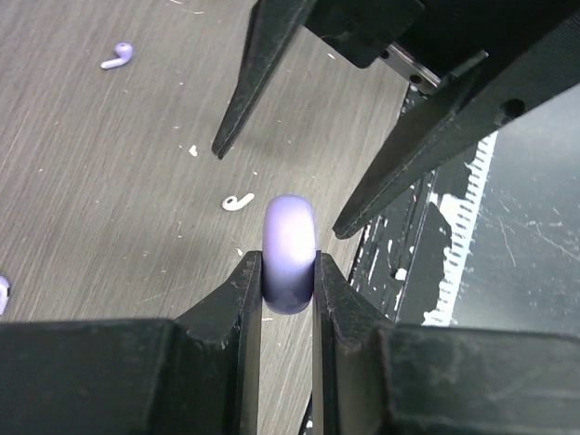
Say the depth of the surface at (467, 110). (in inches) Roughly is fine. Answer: 5
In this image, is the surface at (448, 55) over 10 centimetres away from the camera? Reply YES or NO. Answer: YES.
